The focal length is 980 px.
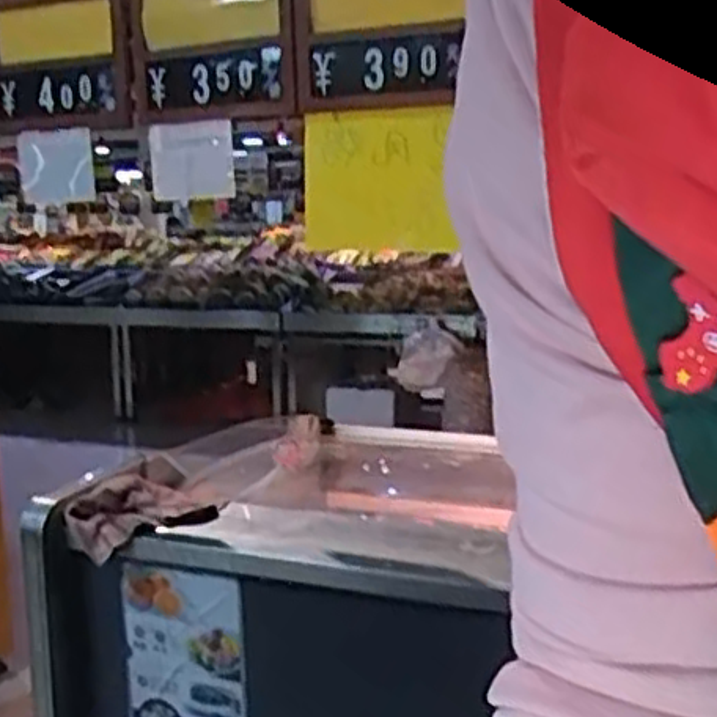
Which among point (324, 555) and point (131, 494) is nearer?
point (324, 555)

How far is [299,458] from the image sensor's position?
2.00 meters

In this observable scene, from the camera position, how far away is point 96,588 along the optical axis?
1.35 metres

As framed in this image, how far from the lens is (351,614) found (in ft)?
4.75

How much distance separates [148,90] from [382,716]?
971 millimetres

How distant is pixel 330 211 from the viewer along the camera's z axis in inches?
52.84

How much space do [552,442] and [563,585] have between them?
1.89 inches

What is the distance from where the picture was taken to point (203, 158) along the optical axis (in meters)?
1.44

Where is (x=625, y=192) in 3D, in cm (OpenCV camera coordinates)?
(6.2, -3.9, 23.2)

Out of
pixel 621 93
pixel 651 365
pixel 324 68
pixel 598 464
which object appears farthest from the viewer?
pixel 324 68

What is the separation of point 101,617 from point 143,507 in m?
0.17

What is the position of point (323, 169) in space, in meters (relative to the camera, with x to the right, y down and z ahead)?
(-0.048, -0.259, 1.343)

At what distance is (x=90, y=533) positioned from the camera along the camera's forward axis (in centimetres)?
131.3

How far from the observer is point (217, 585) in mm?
1274

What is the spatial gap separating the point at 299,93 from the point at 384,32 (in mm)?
138

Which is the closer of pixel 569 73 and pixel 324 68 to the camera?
pixel 569 73

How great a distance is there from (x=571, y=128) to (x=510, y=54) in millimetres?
50

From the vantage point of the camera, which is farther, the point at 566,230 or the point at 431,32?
the point at 431,32

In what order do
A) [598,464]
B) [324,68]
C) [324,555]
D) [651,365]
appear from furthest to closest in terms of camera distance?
[324,68] > [324,555] > [598,464] > [651,365]

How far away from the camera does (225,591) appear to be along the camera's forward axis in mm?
1277

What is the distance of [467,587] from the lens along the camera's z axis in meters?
1.20

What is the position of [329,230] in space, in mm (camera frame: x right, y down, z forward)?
(-40, -176, 1350)

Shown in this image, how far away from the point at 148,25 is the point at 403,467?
3.375 ft
